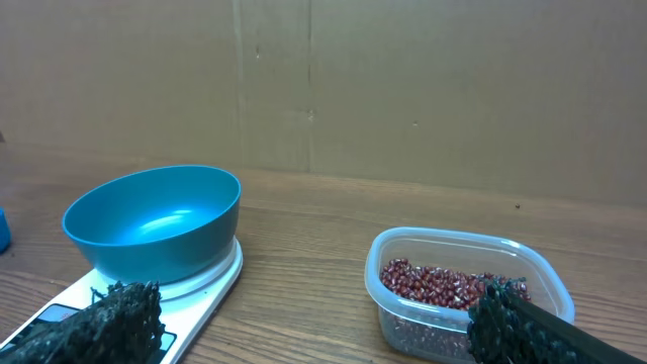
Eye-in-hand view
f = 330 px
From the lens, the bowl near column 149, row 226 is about 39 cm away.
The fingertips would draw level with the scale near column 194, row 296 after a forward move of 17 cm.
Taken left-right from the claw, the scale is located 12 cm left.
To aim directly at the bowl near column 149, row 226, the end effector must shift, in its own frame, down.
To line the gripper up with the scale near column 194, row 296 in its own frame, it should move 12 cm left and 17 cm down.
